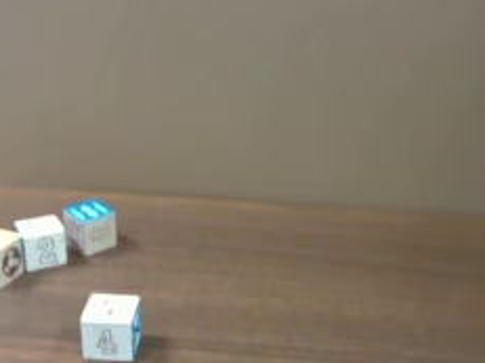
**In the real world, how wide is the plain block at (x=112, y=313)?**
3.5 cm

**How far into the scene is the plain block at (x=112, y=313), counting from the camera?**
40.5 cm

